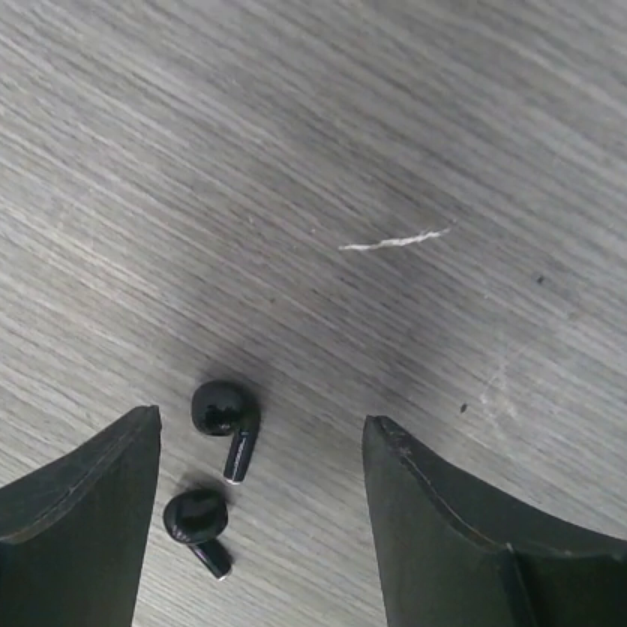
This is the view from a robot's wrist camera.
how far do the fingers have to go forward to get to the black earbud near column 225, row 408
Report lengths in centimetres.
0.6cm
